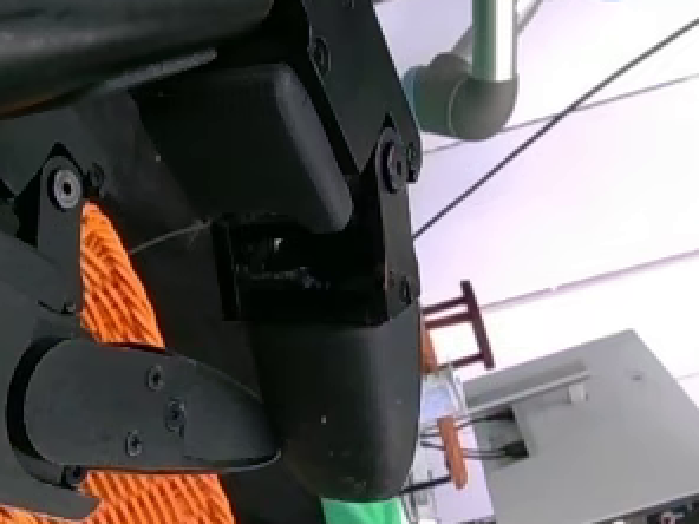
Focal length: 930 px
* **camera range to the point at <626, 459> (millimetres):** 1408
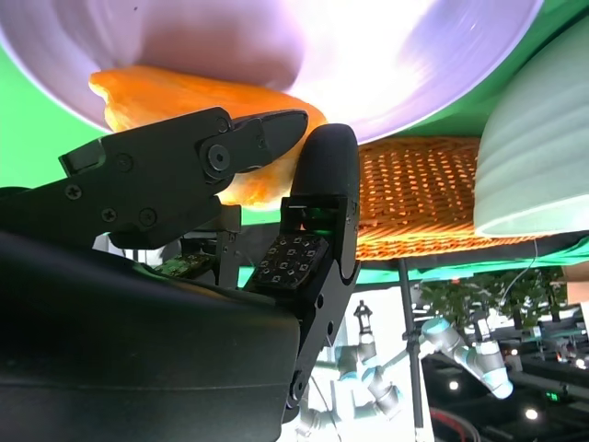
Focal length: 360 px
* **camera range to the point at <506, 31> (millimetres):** 142
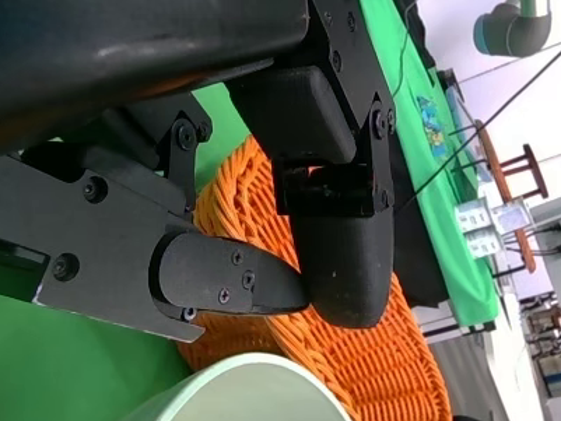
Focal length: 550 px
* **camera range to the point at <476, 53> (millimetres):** 1886
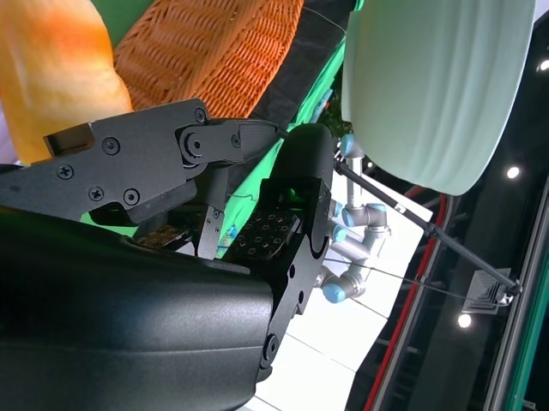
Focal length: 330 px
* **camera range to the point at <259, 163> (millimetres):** 938
